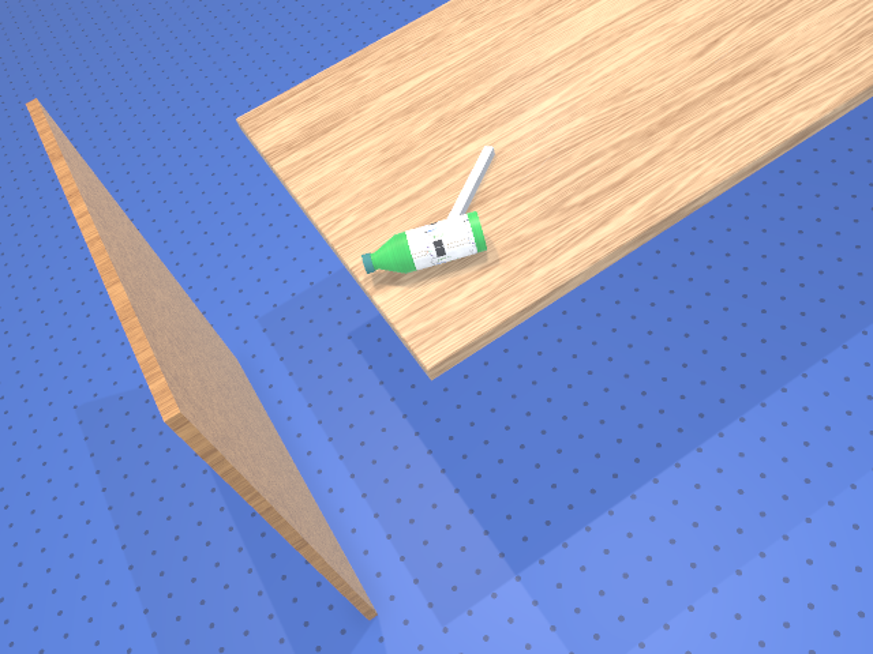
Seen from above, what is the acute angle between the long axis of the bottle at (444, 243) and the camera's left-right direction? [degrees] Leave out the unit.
11
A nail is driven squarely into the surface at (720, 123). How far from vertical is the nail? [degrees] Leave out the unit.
0
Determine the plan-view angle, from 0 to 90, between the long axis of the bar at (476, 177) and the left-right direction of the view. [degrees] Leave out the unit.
67
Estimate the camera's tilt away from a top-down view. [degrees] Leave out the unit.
37
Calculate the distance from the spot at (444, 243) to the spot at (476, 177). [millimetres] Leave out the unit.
171
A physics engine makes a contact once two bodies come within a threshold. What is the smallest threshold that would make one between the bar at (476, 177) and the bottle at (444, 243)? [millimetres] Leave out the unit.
12
